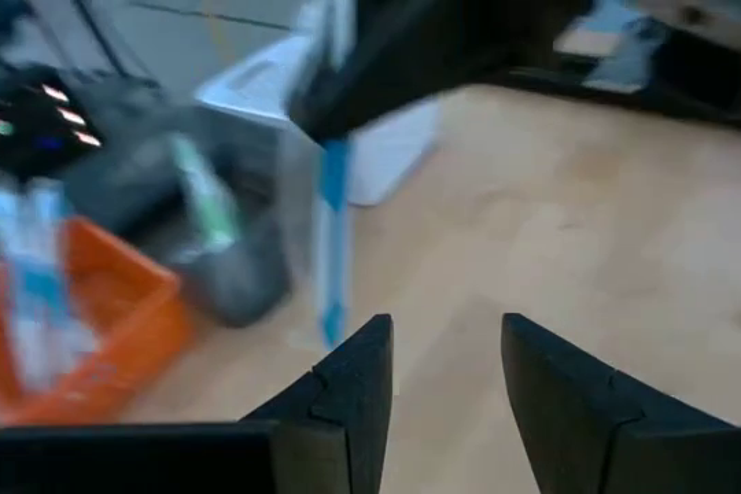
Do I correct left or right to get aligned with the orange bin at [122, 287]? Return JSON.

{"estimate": "left"}

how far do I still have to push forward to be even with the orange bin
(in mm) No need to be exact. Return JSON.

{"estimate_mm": 233}

